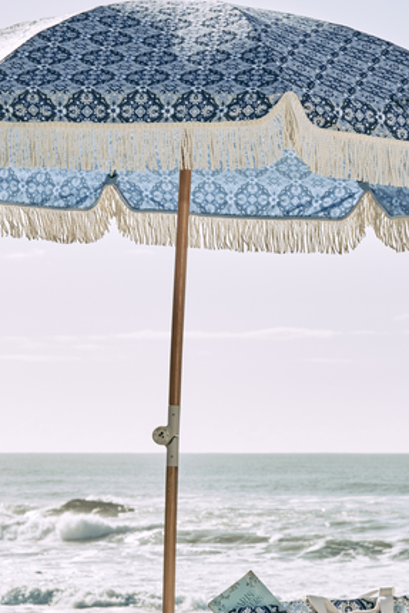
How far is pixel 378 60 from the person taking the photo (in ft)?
9.84

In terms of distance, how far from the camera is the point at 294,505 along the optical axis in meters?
25.7

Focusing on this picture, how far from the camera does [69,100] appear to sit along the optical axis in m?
2.58

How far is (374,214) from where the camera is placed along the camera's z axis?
13.5 feet

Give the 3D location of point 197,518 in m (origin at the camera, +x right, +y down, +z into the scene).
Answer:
(-0.17, 4.88, 23.01)

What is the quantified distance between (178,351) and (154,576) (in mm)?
11576

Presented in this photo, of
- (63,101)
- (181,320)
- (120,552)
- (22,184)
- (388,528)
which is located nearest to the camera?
(63,101)

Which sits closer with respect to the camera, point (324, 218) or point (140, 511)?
point (324, 218)

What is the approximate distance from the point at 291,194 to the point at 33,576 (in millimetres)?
10941

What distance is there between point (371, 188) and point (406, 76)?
115 centimetres

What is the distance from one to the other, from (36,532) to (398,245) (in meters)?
17.4

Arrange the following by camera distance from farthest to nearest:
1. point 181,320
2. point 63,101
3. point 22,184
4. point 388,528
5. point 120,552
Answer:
point 388,528 > point 120,552 > point 22,184 > point 181,320 > point 63,101

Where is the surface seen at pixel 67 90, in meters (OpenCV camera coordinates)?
(-0.36, -0.56, 2.59)

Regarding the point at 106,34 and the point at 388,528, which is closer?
the point at 106,34

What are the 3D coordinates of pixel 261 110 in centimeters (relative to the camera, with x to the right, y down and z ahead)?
(14, -49, 253)

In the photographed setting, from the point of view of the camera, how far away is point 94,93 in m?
2.59

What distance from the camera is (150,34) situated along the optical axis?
2848 millimetres

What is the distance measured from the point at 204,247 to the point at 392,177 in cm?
159

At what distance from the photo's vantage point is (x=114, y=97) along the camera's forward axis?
2593 millimetres

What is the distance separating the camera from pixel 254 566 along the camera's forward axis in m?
16.4

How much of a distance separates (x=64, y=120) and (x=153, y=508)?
22448 mm

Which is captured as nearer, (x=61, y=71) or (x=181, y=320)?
(x=61, y=71)

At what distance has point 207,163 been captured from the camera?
8.56ft
